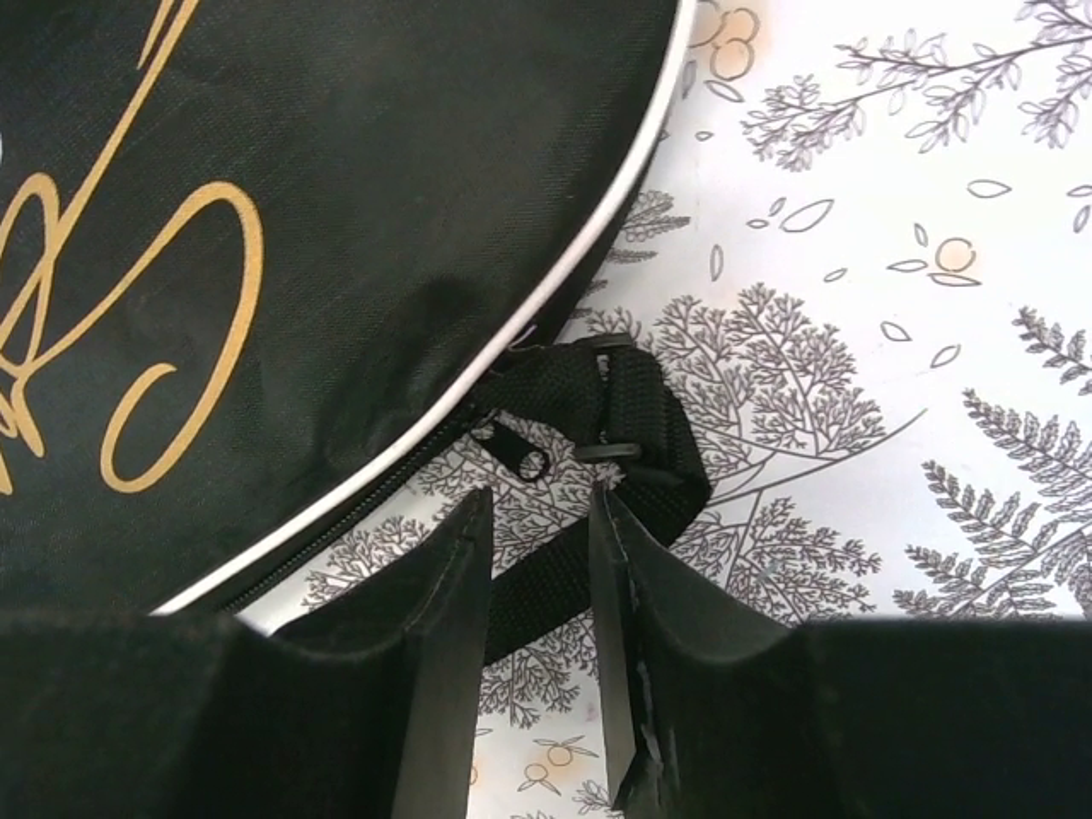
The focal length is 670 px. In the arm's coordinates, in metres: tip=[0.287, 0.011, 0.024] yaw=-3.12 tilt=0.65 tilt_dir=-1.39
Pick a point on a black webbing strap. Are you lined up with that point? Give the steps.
Black webbing strap: at (616, 410)
Spot straight below the gripper: (548, 482)
Offset right in the image ≈ 0.016 m
Offset up in the image ≈ 0.023 m
Image right, in the arm's axes = (cos(yaw), sin(yaw)) = (cos(-3.12), sin(-3.12)) = (-1.000, -0.022)
Image up, in the arm's axes = (-sin(yaw), cos(yaw)) = (0.022, -1.000)
Move = offset right · image right + offset up · image up = 0.016 · (-1.000, -0.022) + 0.023 · (0.022, -1.000) = (-0.015, -0.023) m
Goal = tip + move = (0.287, 0.011) + (-0.015, -0.023) = (0.272, -0.012) m
Length of the move = √((-0.015)² + (-0.023)²) = 0.027 m
Lined up (within 0.02 m)? 0.027 ≥ 0.02, so no
